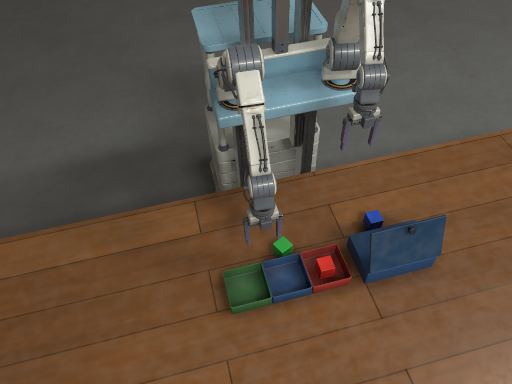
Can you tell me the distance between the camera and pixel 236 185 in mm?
2136

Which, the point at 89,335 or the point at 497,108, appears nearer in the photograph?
the point at 89,335

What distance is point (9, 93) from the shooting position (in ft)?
10.790

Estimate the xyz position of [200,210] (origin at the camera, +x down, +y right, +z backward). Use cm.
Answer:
(6.4, -19.1, -141.8)

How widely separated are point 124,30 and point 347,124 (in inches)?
130.98

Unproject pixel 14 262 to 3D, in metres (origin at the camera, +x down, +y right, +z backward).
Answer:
(0.224, -0.767, -1.310)

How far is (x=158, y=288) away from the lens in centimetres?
123.7

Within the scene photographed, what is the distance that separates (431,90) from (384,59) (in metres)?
2.343

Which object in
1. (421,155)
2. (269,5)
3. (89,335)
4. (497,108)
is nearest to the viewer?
(89,335)

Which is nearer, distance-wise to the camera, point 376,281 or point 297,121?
point 376,281

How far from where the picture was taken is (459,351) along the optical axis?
3.586ft

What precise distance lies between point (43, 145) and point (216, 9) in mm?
1826

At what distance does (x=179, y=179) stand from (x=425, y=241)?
5.897ft

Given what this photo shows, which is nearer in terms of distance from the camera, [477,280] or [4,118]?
[477,280]

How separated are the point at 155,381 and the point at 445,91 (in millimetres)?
2947

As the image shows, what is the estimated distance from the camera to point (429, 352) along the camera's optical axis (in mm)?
1094

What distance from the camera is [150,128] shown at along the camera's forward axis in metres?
2.969

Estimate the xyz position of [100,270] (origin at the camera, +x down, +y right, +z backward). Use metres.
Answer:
(0.244, -0.483, -1.282)

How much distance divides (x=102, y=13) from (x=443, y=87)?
127.31 inches

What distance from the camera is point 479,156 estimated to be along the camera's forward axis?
1.536 meters

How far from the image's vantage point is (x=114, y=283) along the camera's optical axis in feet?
4.108

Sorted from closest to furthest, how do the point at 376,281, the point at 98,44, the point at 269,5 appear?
the point at 376,281, the point at 269,5, the point at 98,44

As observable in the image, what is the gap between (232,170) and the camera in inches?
80.42
